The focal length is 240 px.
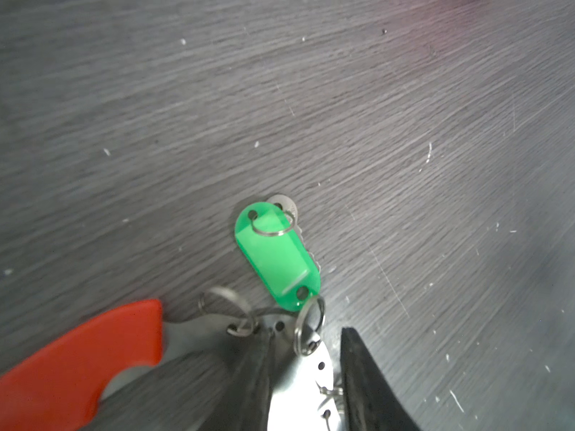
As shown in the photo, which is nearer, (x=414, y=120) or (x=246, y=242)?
(x=246, y=242)

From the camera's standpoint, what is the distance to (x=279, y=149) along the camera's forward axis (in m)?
0.11

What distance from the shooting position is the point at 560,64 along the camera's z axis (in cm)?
18.5

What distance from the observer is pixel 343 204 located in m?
0.12

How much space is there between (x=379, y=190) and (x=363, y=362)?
80 millimetres

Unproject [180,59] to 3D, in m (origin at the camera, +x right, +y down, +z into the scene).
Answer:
(-0.042, -0.059, 0.098)

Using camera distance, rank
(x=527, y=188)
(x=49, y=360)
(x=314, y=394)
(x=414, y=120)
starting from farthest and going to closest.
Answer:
(x=527, y=188) > (x=414, y=120) > (x=314, y=394) > (x=49, y=360)

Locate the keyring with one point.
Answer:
(279, 259)

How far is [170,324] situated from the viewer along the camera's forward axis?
9.5 centimetres

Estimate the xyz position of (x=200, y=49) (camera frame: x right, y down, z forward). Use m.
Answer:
(-0.035, -0.064, 0.100)

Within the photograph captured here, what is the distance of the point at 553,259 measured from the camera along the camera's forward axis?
17.2 cm

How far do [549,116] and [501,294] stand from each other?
5.70 inches

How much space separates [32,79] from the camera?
0.09 meters

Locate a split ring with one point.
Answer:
[310,324]

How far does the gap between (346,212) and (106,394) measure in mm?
112

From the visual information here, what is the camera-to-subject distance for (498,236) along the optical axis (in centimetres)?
15.3

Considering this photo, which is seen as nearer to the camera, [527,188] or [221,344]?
[221,344]

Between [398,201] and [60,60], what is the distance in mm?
151

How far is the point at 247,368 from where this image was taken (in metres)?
0.08
